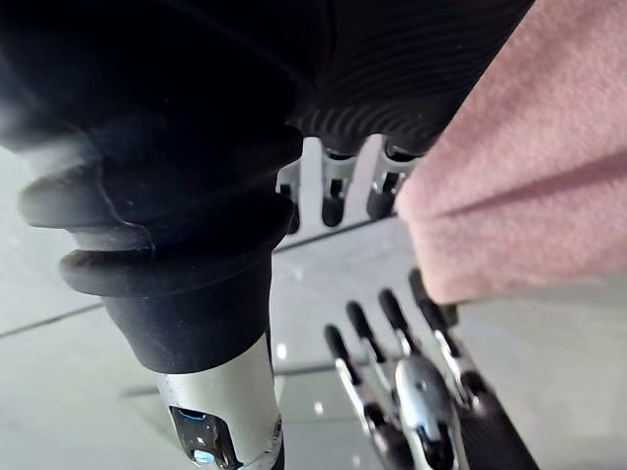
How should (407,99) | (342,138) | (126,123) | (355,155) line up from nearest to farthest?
1. (126,123)
2. (407,99)
3. (342,138)
4. (355,155)

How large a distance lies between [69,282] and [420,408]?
0.191 m

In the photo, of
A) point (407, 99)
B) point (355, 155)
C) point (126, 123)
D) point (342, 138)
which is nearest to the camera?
point (126, 123)

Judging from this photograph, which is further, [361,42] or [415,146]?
[415,146]

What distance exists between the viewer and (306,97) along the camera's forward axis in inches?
2.80

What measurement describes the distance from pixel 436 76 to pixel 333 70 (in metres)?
0.026

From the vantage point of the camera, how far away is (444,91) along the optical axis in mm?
81

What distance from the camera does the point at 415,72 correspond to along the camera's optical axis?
7.1 cm

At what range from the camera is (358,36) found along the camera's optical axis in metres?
0.056

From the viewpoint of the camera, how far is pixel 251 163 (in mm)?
63

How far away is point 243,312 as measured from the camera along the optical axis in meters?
0.087

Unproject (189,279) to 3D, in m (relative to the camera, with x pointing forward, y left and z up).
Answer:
(0.066, 0.028, -0.010)

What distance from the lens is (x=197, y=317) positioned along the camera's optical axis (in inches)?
3.17

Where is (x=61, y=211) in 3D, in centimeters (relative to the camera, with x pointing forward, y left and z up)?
(5.9, 5.1, 0.5)

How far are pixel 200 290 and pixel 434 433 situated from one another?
0.173 m

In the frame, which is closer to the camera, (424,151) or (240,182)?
(240,182)

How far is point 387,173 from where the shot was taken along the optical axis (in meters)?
0.146

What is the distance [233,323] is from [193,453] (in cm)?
7.4

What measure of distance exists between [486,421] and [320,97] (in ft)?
0.751

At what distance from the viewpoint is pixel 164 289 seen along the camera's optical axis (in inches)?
2.62

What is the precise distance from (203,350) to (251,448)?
2.65 inches

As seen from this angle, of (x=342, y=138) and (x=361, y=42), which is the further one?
(x=342, y=138)

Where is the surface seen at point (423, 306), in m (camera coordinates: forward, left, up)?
(0.291, -0.106, -0.070)
